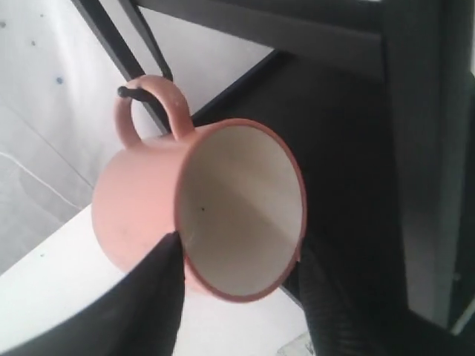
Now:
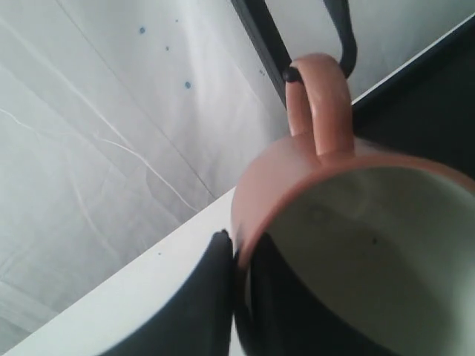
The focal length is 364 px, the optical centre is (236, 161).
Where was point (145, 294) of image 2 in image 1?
[29, 296]
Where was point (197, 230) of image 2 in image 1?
[81, 226]
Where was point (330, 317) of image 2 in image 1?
on the gripper
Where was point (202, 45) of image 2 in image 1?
[72, 41]
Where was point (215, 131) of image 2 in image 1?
[94, 127]
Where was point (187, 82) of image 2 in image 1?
[58, 78]
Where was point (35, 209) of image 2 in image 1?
out of view
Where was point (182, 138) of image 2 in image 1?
[57, 135]
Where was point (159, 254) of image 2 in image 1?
[41, 255]
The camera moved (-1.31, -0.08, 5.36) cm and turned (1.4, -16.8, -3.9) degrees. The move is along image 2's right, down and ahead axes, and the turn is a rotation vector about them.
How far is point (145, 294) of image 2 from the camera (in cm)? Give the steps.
Match in image 1: (29, 296)
Lens distortion: small
Without the rotation = (29, 296) rotated by (-1.4, 16.8, 3.9) degrees = (144, 281)
Parallax in y = 281 - 294 = -13 px
Pixels from centre = 281 - 161 = 120 px
Depth = (focal length * move down - pixels from centre * move ahead) / parallax = (364 * (-0.08) - 120 * 5.36) / (-13) = (-29.12 - 643.2) / (-13) = -672.32 / (-13) = 51.7 cm
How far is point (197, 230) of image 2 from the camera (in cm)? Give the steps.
Match in image 1: (81, 226)
Lens distortion: small
Without the rotation = (81, 226) rotated by (-1.4, 16.8, 3.9) degrees = (192, 223)
Parallax in y = 223 - 230 = -7 px, too small to triangulate
Depth by eye ≈ 58.0 cm
